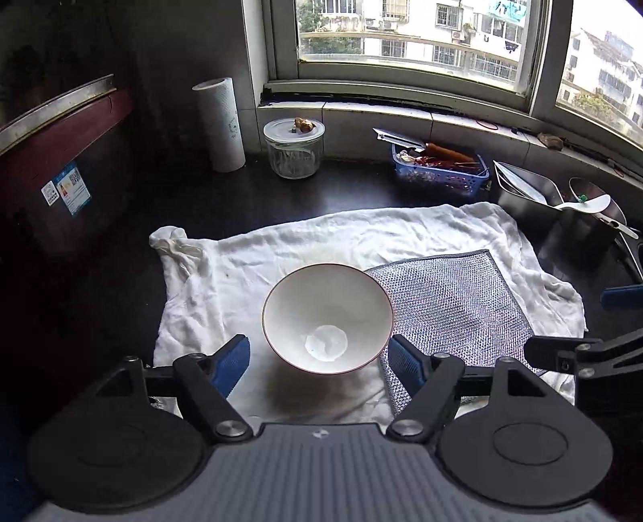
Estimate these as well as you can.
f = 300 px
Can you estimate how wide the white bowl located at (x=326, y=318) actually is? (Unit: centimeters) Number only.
11.6
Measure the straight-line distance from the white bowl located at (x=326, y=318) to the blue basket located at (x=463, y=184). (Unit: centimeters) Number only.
32.6
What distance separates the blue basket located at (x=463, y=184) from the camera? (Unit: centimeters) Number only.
44.0
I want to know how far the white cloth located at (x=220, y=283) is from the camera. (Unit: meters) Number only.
0.359
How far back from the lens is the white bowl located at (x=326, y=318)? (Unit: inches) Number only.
11.9
